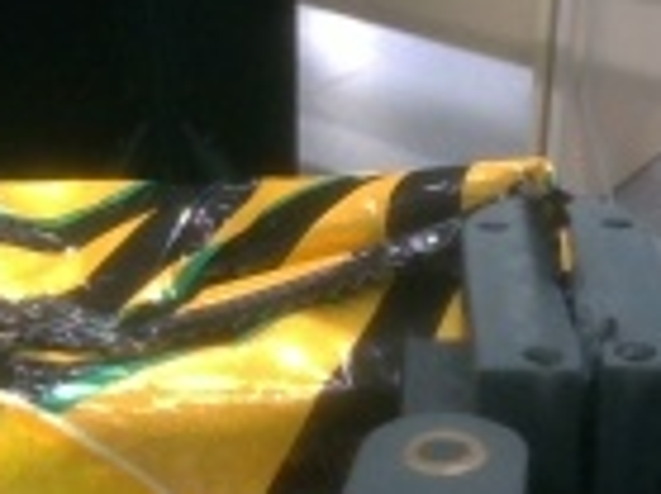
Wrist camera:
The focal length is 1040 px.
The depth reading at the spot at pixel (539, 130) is one hundred eighty-two centimetres.
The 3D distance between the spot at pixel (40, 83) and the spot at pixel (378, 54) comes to one hundred thirty-three centimetres.
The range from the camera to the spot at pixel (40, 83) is one hundred fifty-four centimetres.
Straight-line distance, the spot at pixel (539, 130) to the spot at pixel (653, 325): one hundred seventy-eight centimetres.
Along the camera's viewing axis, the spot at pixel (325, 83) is two hundred fifty-eight centimetres out.
